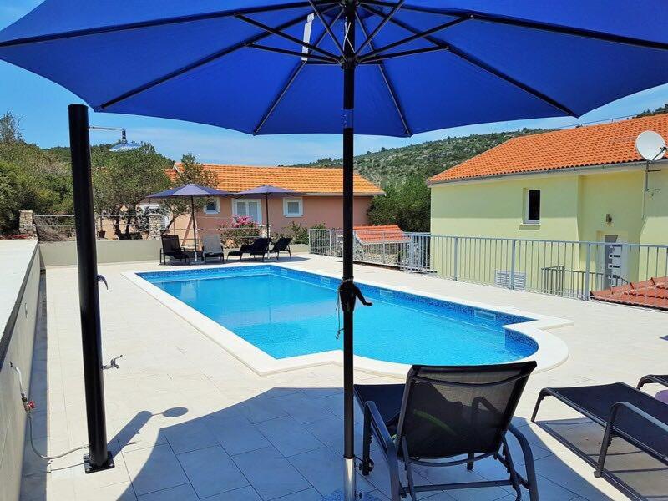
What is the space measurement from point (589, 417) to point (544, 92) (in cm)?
214

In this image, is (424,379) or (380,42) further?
(380,42)

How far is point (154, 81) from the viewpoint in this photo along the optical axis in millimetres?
3029

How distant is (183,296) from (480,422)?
9.65 meters

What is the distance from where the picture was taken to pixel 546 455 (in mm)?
3012

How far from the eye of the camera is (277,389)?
418cm

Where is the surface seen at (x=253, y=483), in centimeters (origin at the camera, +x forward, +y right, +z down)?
(270, -46, 134)

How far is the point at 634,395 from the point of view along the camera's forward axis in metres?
2.97

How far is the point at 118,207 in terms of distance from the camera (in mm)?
19375

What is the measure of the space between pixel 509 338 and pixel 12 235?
1546 centimetres

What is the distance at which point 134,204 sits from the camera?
19.4 meters

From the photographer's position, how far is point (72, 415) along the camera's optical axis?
368cm

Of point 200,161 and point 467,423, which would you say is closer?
point 467,423

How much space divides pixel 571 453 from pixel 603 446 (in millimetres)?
635

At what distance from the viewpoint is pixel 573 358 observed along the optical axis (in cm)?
502

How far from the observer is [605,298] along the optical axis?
8.05 metres

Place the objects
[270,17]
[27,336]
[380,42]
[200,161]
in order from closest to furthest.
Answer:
[270,17] < [380,42] < [27,336] < [200,161]

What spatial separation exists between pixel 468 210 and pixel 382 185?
92.4ft

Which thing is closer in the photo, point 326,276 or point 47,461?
point 47,461

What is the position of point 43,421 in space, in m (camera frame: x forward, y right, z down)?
(3.56, -2.19, 1.29)

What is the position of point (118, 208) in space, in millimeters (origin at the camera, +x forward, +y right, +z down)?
(19438, -8885, -1736)

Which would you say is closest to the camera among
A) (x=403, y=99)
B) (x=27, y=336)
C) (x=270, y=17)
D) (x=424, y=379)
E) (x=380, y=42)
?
(x=424, y=379)

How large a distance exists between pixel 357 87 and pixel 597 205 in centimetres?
1475
